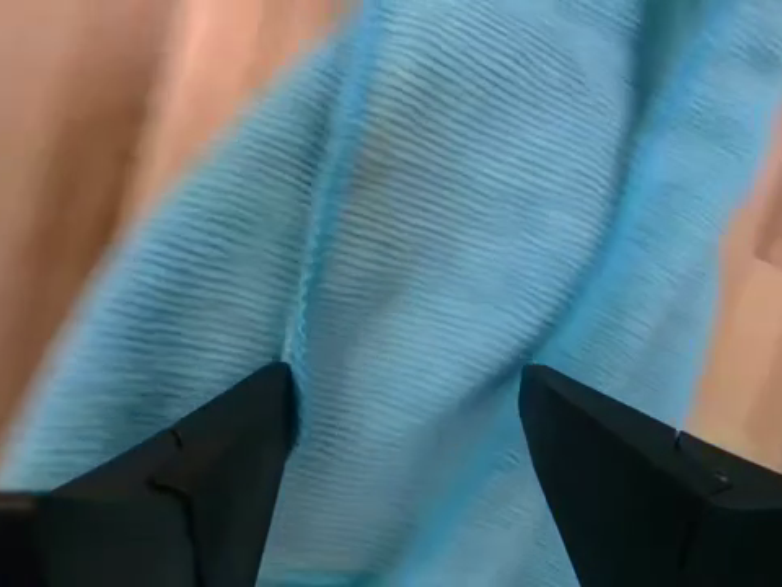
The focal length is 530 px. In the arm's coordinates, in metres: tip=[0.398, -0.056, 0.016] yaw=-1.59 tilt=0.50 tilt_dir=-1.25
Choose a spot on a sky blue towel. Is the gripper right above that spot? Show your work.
Sky blue towel: at (445, 222)
Going straight down, the gripper lands at: (400, 381)
Error right in the picture ≈ 0.011 m
Error up in the picture ≈ 0.034 m
Picture right, in the arm's axes = (cos(yaw), sin(yaw)) = (cos(-1.59), sin(-1.59)) = (-0.019, -1.000)
Picture up, in the arm's axes = (-sin(yaw), cos(yaw)) = (1.000, -0.019)
Move = error right × picture right + error up × picture up = 0.011 × (-0.019, -1.000) + 0.034 × (1.000, -0.019) = (0.034, -0.012) m
Target = tip + move = (0.398, -0.056) + (0.034, -0.012) = (0.432, -0.068) m
Distance to move = √(0.034² + (-0.012)²) = 0.036 m
Lined up (within 0.02 m)? 0.036 ≥ 0.02, so no
